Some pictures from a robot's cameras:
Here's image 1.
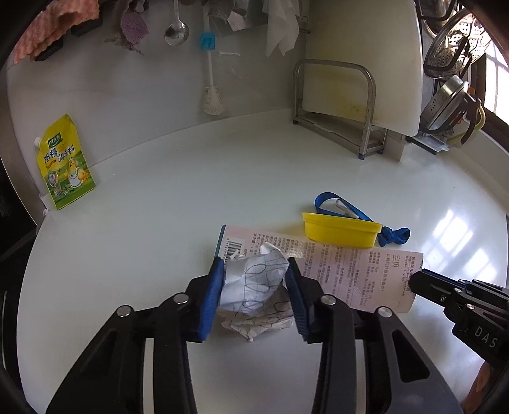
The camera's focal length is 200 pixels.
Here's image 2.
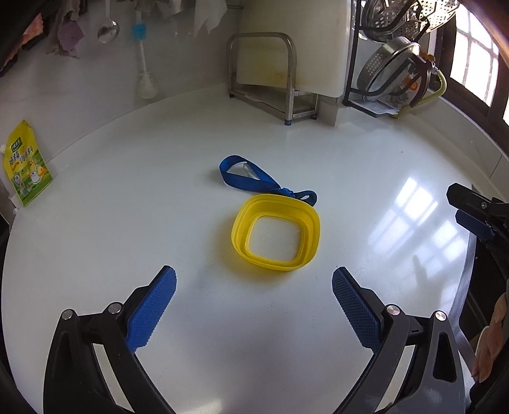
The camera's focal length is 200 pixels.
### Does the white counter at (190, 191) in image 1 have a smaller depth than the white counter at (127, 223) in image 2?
No.

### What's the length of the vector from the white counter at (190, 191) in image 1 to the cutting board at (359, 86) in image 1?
31.8 centimeters.

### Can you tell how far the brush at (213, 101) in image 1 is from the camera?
34.0 centimeters.

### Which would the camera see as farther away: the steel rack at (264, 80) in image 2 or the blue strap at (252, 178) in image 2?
The steel rack.

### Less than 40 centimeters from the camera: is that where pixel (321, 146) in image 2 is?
Yes.

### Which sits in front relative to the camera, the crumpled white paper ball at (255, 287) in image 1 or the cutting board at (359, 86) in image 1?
The crumpled white paper ball.

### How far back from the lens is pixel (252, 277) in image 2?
15.1 centimeters.

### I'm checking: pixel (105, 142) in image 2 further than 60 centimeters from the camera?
No.

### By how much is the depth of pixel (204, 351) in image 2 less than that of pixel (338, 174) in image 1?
15.7 centimeters.

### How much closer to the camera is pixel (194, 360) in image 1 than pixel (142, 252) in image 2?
5.5 centimeters.

